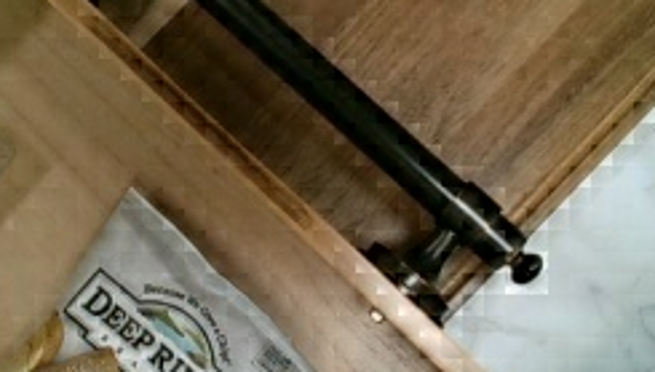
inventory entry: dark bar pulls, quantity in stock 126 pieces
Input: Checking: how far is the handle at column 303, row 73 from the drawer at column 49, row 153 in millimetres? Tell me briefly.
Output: Straight line: 150 mm.
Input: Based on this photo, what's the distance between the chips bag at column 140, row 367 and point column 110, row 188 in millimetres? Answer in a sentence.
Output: That's roughly 97 mm.
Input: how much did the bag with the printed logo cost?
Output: i can't tell the price from the photo.
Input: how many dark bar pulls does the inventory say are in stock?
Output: the inventory lists 126 pieces in stock.
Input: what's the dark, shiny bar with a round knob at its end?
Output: it's a handle fixed to the wooden front.
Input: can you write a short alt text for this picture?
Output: a tilted view of a wooden drawer with a dark metal pull on its front and a printed snack bag inside.
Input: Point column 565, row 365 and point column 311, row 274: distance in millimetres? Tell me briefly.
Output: About 145 mm, straight-line.
